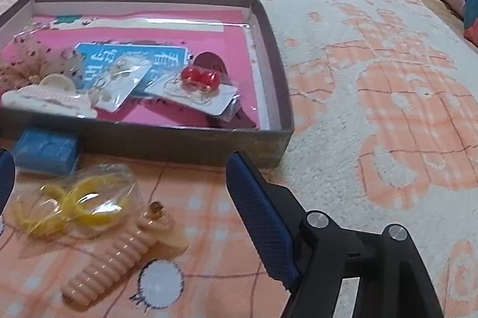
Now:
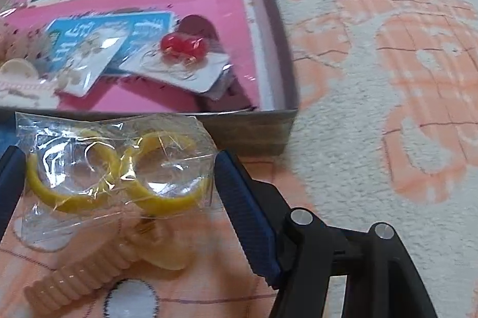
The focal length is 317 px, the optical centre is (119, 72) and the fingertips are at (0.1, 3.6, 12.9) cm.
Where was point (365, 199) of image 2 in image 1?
[343, 203]
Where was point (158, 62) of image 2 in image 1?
[179, 89]
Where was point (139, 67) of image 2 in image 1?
[162, 91]
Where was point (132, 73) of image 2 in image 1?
[156, 96]
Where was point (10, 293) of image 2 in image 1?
[50, 275]
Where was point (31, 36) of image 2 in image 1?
[64, 56]
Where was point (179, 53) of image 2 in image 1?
[197, 82]
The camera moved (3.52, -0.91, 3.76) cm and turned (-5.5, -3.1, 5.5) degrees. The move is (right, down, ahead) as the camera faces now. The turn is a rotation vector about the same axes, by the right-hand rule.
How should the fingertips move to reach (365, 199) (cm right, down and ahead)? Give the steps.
Same point in image 1: (343, 203)
Lens distortion: significant, but it mostly cancels in the depth
Corrected for the turn = (343, 203) rotated by (5.5, 3.1, -5.5) degrees = (372, 151)
Disparity in y = 151 - 199 = -48 px
Pixels from centre = 151 - 72 = 79 px
Depth = (focal length * move down - pixels from centre * move ahead) / disparity = (317 * (-0.91) - 79 * 3.76) / (-48) = (-288.47 - 297.04) / (-48) = -585.51 / (-48) = 12.2 cm
Right of the camera: about 13.3 cm
Down from the camera: about 6.9 cm
From the fingertips = (right, down, depth) - fingertips = (13.3, 6.9, 12.2) - (0.1, 3.6, 12.9) = (13.2, 3.3, -0.7) cm
Between the fingers? no
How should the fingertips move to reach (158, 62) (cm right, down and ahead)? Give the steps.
Same point in image 1: (179, 89)
Lens distortion: small
Corrected for the turn = (179, 89) rotated by (5.5, 3.1, -5.5) degrees = (197, 52)
Disparity in x = 197 - 158 = 39 px
Pixels from centre = 197 - 119 = 78 px
Depth = (focal length * move right - pixels from centre * move ahead) / disparity = (317 * 3.52 - 78 * 3.76) / 39 = (1115.84 - 293.28) / 39 = 822.56 / 39 = 21.1 cm
Right of the camera = (x - centre x) * depth / focal length = (158 - 119) * 21.1 / 317 = 2.6 cm
Down from the camera = (y - centre y) * depth / focal length = (62 - 72) * 21.1 / 317 = -0.7 cm
From the fingertips = (right, down, depth) - fingertips = (2.6, -0.7, 21.1) - (0.1, 3.6, 12.9) = (2.5, -4.3, 8.2) cm
Between the fingers? no
